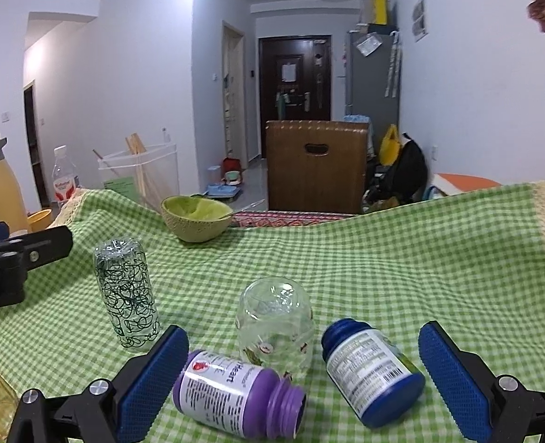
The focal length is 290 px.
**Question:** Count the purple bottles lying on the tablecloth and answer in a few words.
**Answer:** One purple bottle

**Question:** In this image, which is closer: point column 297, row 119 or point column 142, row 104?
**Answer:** Point column 142, row 104.

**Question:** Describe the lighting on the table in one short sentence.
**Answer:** The table is evenly lit, without harsh shadows.

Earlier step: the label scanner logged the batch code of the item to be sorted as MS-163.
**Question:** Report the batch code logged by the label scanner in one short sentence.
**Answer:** The label scanner logged batch code MS-163.

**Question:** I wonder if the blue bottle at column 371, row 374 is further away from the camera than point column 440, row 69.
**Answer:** Nope.

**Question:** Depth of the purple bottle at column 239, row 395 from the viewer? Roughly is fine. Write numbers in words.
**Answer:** Seventeen centimetres.

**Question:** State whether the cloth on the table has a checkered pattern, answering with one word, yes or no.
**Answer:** Yes

